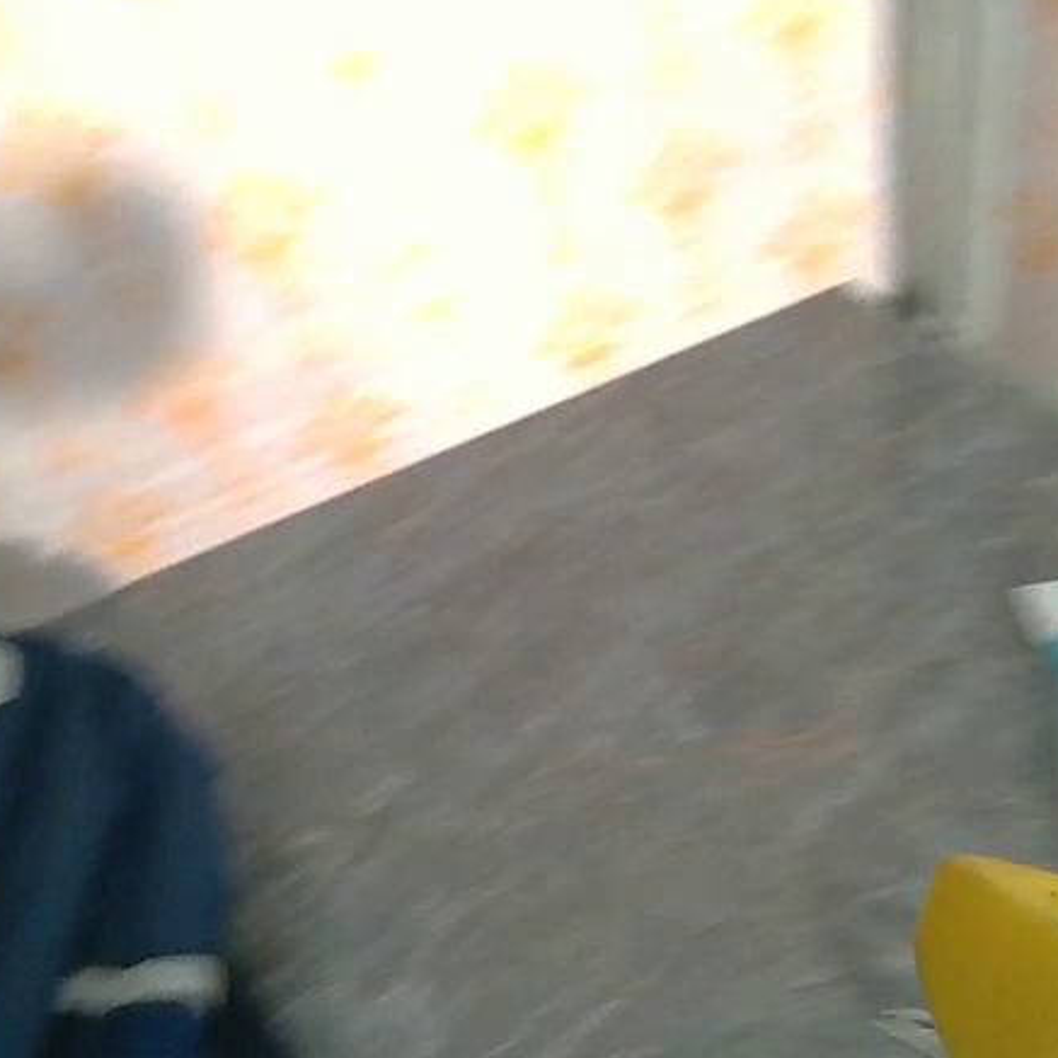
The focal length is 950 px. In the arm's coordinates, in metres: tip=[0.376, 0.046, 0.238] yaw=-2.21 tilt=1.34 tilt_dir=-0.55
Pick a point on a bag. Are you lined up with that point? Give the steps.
Bag: at (20, 759)
Where the gripper would land if lowered vertically: below the image
Offset right in the image ~ -0.208 m
Offset up in the image ~ 0.163 m
Image right, in the arm's axes = (cos(yaw), sin(yaw)) = (cos(-2.21), sin(-2.21)) = (-0.597, -0.803)
Image up, in the arm's axes = (-sin(yaw), cos(yaw)) = (0.803, -0.597)
Move = offset right * image right + offset up * image up = -0.208 * (-0.597, -0.803) + 0.163 * (0.803, -0.597) = (0.255, 0.070) m
Goal = tip + move = (0.376, 0.046) + (0.255, 0.070) = (0.631, 0.116) m
Distance to move = sqrt(0.255**2 + 0.070**2) = 0.264 m
Lined up (within 0.02 m)? 0.264 >= 0.02, so no
